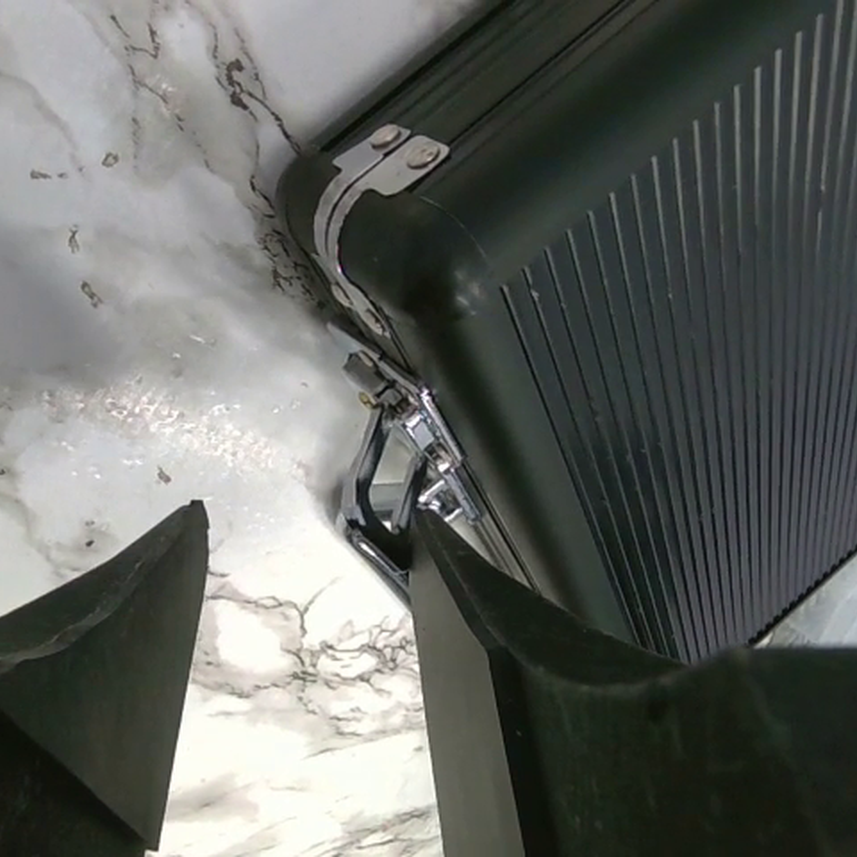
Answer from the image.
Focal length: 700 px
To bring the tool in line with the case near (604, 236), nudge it right.
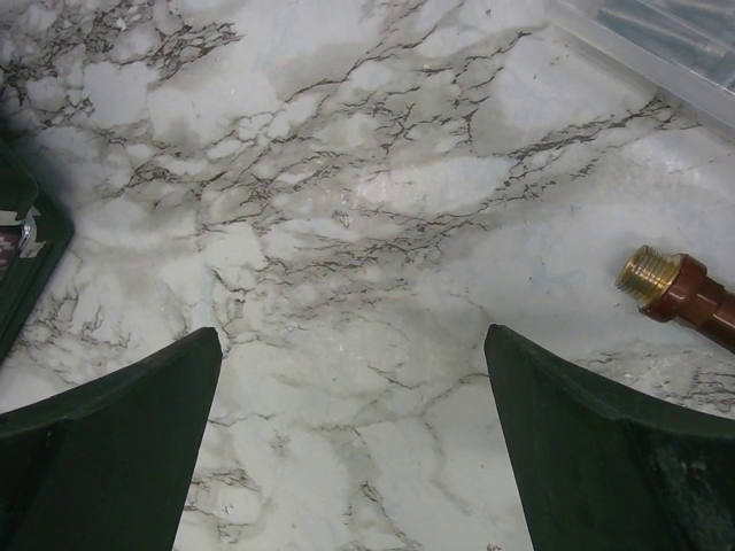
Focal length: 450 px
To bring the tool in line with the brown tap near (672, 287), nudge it right.
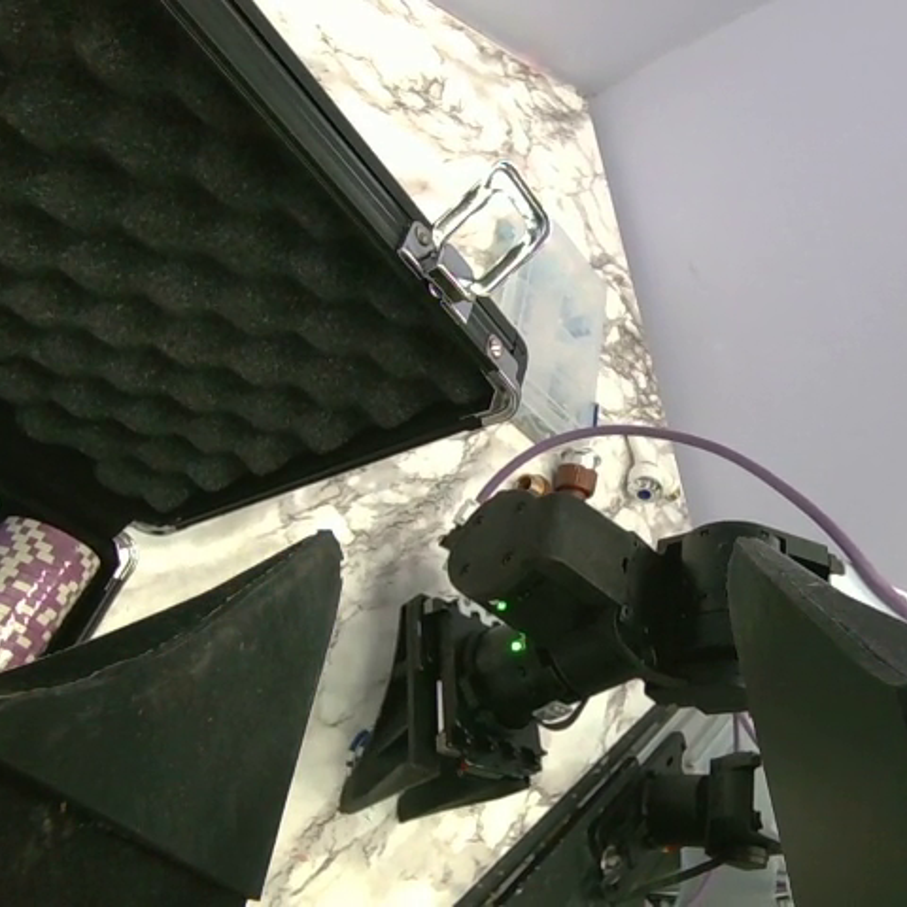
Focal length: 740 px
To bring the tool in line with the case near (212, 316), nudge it left.
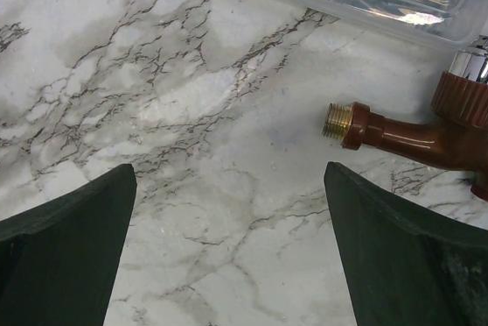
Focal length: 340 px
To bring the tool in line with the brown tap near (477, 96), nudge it right.
